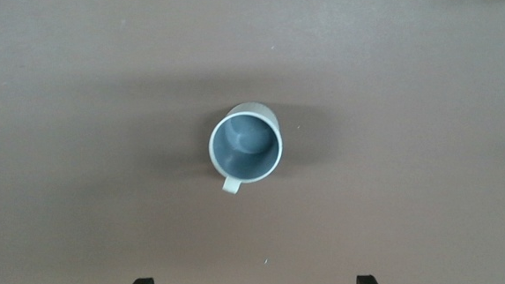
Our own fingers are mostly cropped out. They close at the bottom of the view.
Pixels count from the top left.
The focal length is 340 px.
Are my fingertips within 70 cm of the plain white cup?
yes
